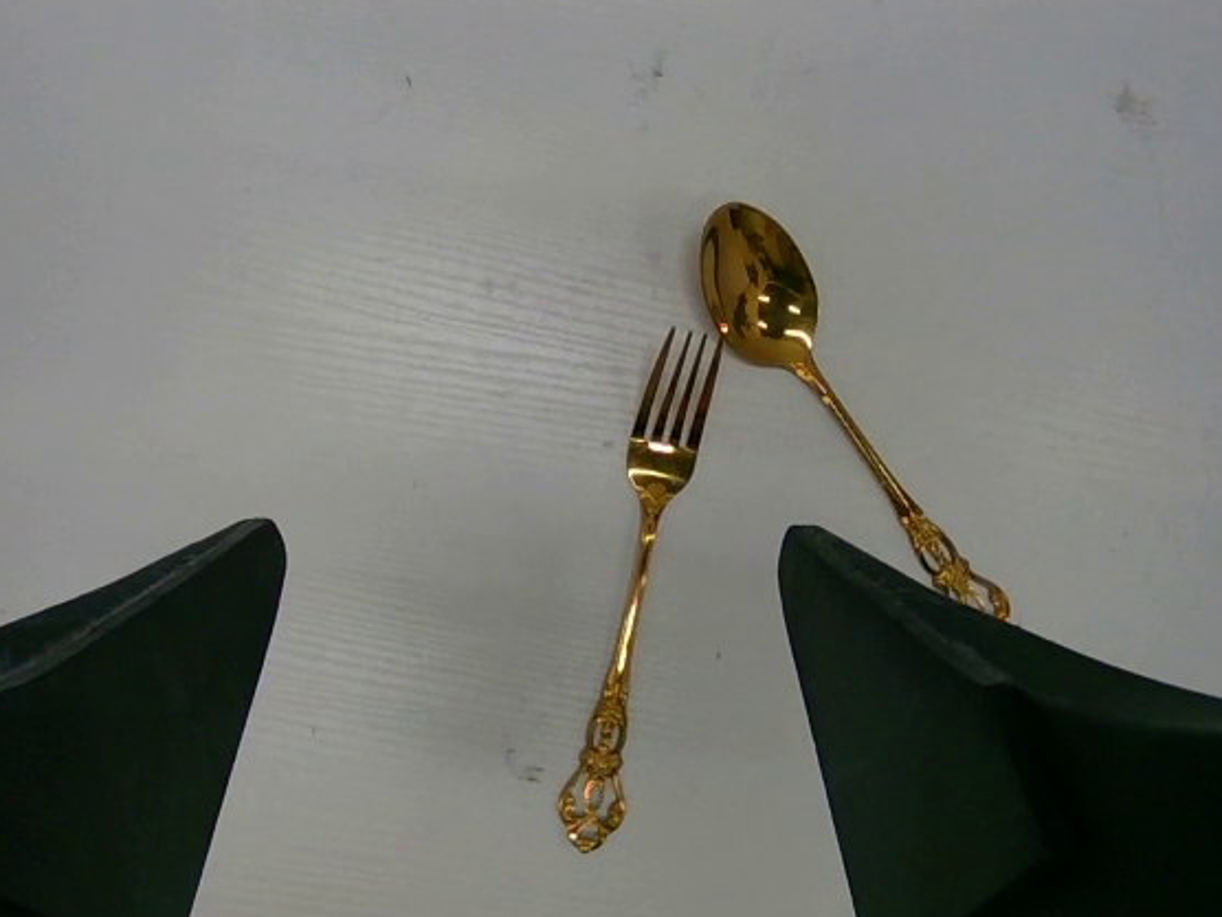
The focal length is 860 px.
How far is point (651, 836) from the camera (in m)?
0.333
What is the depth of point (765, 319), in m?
0.314
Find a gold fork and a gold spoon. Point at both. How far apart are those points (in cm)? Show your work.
Gold fork: pixel (662, 460), depth ≈ 33.0 cm
Gold spoon: pixel (759, 286), depth ≈ 30.8 cm
Difference in the image plane ≈ 7.1 cm
Depth difference = 33.0 - 30.8 = 2.2 cm
Straight-line distance = √(difference in the image plane² + depth difference²) = √(7.1² + 2.2²) = 7.4 cm
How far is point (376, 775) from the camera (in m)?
0.327
